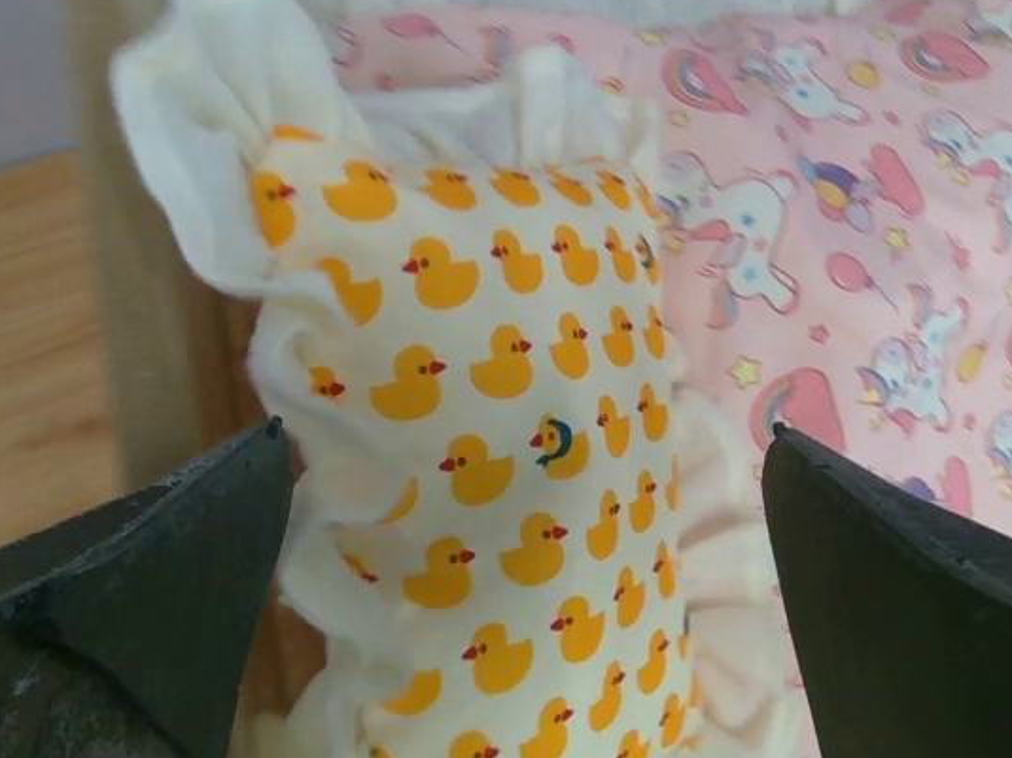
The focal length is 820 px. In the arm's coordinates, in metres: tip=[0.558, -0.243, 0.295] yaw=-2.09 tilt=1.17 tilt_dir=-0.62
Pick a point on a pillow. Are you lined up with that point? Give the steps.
Pillow: pixel (434, 233)
Where the gripper would land if lowered straight down: (480, 467)
Gap right in the picture ≈ -0.015 m
Gap up in the picture ≈ 0.052 m
Picture right, in the arm's axes = (cos(yaw), sin(yaw)) = (cos(-2.09), sin(-2.09)) = (-0.496, -0.868)
Picture up, in the arm's axes = (-sin(yaw), cos(yaw)) = (0.868, -0.496)
Move = gap right × picture right + gap up × picture up = -0.015 × (-0.496, -0.868) + 0.052 × (0.868, -0.496) = (0.053, -0.013) m
New position = tip + move = (0.558, -0.243) + (0.053, -0.013) = (0.611, -0.256) m
Distance to move = √(0.053² + (-0.013)²) = 0.055 m
Lined up (within 0.02 m)? 0.055 ≥ 0.02, so no
